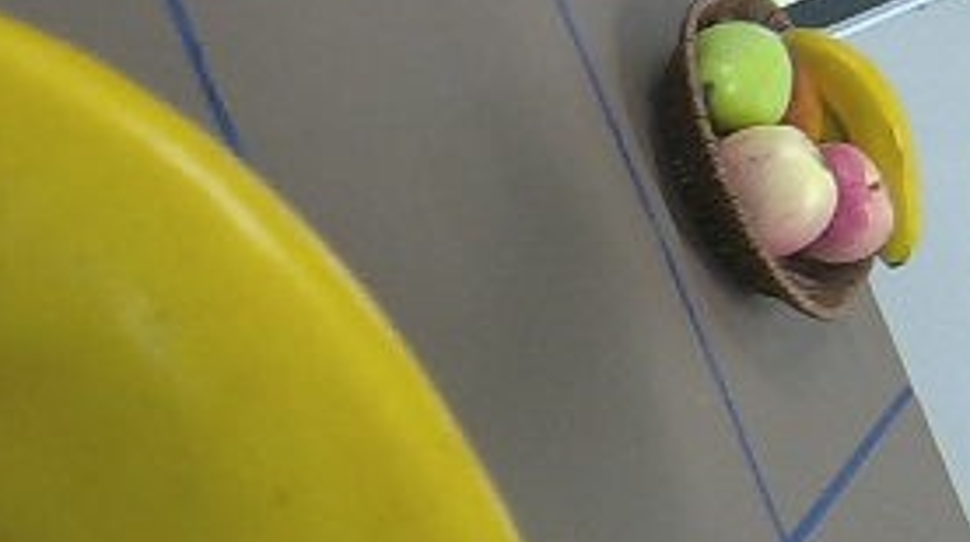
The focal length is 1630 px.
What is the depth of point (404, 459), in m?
0.122
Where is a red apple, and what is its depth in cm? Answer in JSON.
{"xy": [779, 180], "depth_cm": 100.3}
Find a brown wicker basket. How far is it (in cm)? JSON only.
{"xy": [810, 284], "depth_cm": 109.8}
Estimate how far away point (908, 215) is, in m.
1.131
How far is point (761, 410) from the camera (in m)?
1.024
